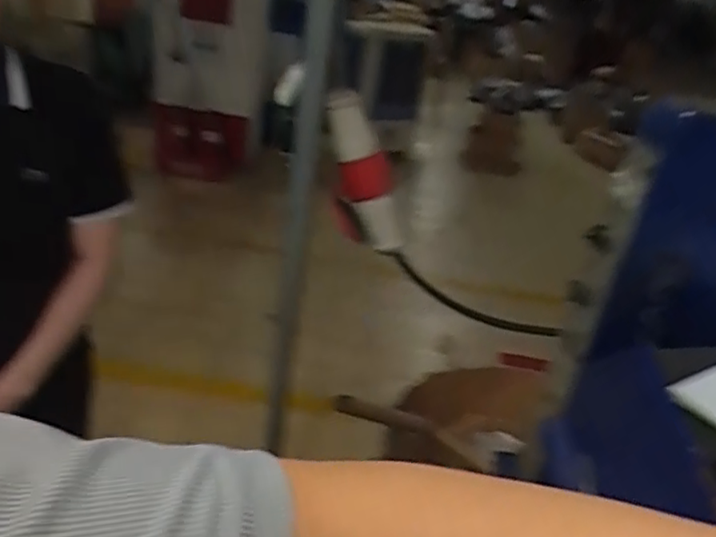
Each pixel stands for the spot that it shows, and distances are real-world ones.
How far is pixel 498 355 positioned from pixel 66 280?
6.849 ft

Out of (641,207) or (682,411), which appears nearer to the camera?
(682,411)

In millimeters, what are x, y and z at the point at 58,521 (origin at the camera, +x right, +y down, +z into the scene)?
(-88, 74, 187)

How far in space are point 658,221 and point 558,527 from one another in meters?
0.498

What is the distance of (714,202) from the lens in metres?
0.613

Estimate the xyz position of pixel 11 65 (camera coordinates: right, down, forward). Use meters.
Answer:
(-0.588, -0.345, 1.082)

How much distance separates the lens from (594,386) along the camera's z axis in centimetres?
66.4

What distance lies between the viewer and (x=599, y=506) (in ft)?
0.757

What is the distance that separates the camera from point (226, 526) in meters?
0.207

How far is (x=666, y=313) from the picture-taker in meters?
0.703

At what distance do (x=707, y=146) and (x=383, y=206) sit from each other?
40.8 centimetres

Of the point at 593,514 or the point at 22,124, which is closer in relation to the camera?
the point at 593,514

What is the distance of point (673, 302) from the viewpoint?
694 mm

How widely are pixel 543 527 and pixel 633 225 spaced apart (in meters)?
0.505

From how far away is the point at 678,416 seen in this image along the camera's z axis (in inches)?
21.79

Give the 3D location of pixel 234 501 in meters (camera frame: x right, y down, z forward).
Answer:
(-0.042, 0.080, 0.218)

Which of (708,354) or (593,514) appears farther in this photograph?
(708,354)

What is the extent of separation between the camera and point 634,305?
27.93 inches

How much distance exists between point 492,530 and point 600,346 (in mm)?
569

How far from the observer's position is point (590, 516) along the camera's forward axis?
228mm

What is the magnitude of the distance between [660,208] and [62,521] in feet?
1.993

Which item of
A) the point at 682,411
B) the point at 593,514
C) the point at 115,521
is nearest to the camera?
the point at 115,521

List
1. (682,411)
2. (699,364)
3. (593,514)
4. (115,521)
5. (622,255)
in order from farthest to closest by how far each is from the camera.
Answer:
(622,255) → (699,364) → (682,411) → (593,514) → (115,521)
